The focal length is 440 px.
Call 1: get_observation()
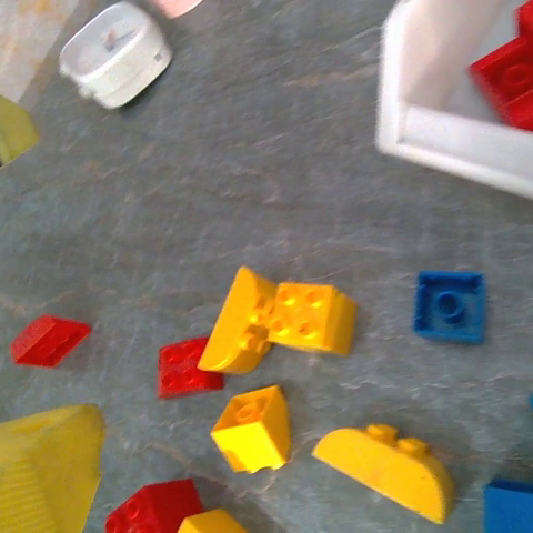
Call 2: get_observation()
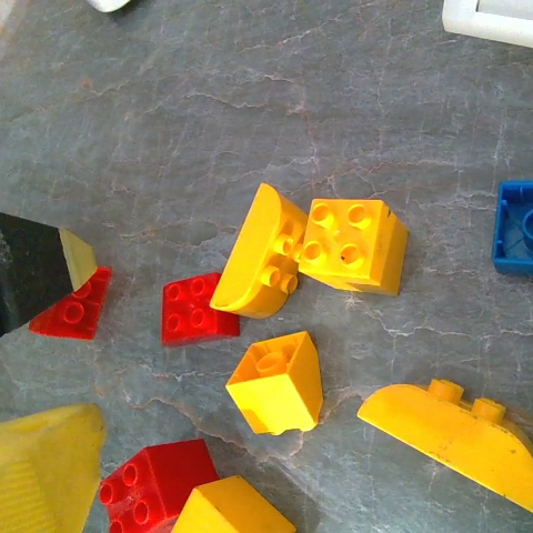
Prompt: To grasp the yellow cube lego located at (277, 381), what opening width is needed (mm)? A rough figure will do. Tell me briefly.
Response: About 41 mm.

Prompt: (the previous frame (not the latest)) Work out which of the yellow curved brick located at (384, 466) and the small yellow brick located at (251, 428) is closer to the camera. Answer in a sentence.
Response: The yellow curved brick sits closer.

